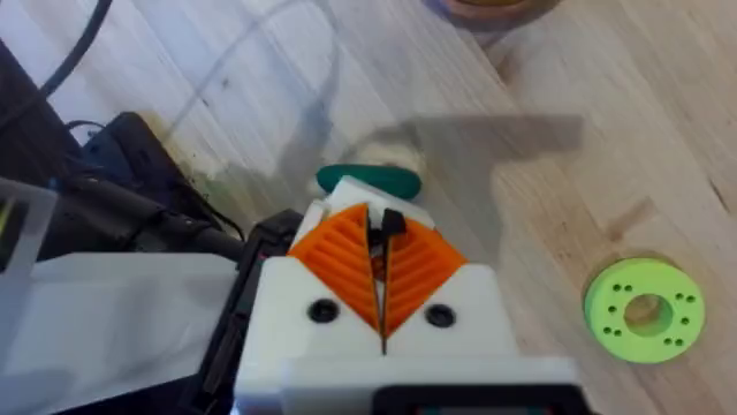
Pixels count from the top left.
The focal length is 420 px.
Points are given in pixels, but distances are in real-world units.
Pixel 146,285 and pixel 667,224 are 15 in apart.
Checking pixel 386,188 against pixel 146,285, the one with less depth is pixel 146,285.
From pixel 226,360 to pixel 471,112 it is 11 in.
